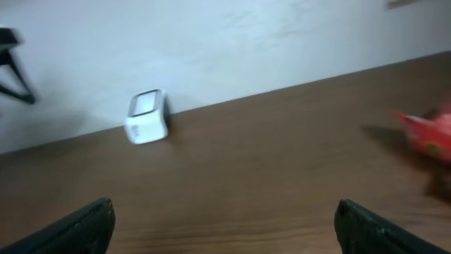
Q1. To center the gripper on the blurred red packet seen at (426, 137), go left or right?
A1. right

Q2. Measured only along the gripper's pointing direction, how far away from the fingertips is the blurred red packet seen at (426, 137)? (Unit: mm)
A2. around 174mm

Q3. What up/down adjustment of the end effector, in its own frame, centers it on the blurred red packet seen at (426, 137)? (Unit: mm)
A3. down 56mm

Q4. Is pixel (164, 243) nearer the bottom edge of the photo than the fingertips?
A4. yes

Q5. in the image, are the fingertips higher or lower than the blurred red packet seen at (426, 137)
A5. lower

